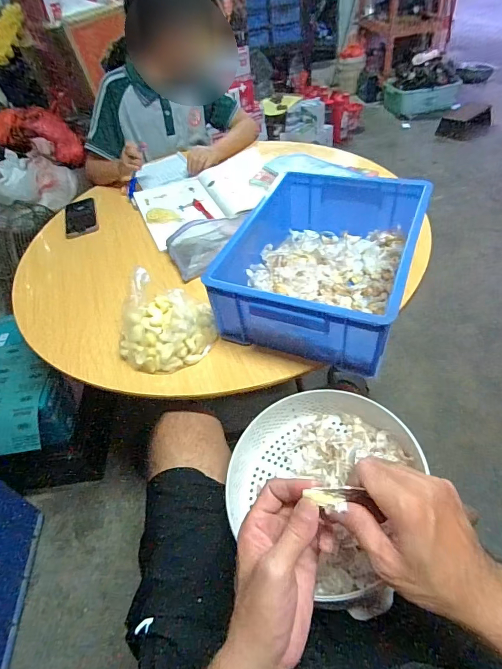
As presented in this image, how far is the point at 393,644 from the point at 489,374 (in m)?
0.94

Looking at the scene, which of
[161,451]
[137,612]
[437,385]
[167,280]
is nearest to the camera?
[137,612]

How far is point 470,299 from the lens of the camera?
54.95 inches

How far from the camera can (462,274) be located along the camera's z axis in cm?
151.9

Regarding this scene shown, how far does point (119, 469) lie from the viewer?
3.275 feet

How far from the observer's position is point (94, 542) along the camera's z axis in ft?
2.98

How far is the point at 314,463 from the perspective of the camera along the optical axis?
0.51m

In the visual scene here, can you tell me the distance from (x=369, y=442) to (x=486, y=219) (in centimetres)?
174.8

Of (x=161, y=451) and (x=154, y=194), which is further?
(x=154, y=194)

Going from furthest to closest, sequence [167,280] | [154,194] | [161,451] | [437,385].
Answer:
[437,385]
[154,194]
[167,280]
[161,451]

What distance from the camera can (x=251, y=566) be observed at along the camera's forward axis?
0.30m

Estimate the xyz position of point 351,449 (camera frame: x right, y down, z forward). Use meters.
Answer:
(0.127, 0.145, 0.476)

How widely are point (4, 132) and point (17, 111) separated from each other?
0.09 meters

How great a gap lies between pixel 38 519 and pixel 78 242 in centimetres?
67.0

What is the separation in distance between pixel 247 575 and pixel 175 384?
32.6 cm

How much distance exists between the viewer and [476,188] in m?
1.95

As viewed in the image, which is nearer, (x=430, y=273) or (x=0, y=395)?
(x=0, y=395)

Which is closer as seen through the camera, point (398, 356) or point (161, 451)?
point (161, 451)

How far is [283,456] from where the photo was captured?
0.54m

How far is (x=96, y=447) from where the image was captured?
97.3 cm

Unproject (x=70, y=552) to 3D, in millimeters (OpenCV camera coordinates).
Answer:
(-432, 520, 898)

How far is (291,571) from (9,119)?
1.75 m

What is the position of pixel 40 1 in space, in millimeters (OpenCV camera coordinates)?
(-786, -1241, 1408)
